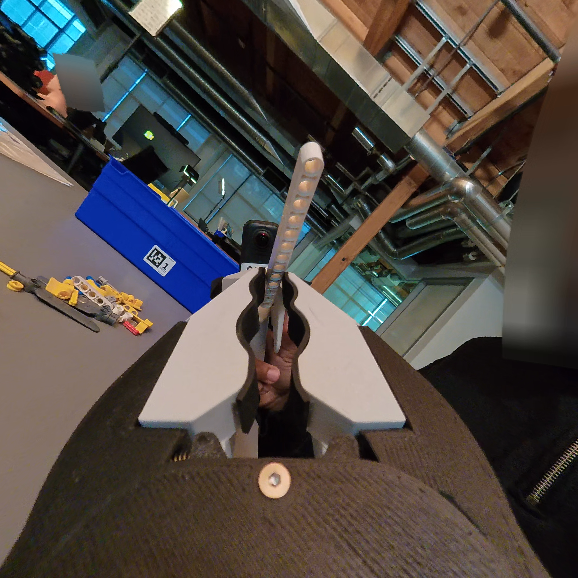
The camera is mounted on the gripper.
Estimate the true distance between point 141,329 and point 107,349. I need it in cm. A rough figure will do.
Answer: 5
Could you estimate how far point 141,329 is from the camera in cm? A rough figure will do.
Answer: 25
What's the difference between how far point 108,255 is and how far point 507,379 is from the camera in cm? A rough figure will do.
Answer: 8
